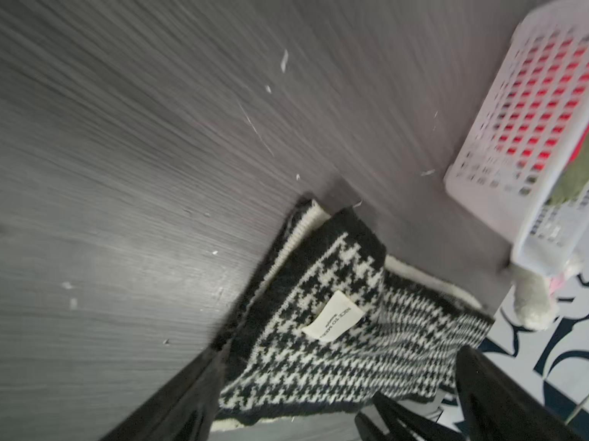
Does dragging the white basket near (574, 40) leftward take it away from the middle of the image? no
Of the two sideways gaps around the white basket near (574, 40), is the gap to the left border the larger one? yes
